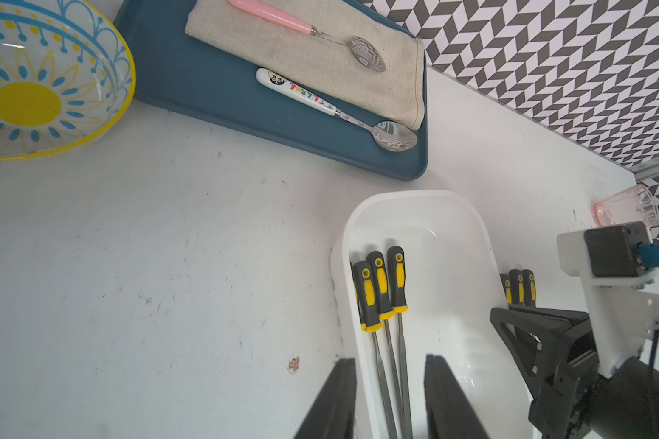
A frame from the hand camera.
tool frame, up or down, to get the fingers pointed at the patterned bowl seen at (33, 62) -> up
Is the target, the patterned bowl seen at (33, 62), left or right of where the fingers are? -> left
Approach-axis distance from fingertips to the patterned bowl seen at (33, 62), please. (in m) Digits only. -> 0.177
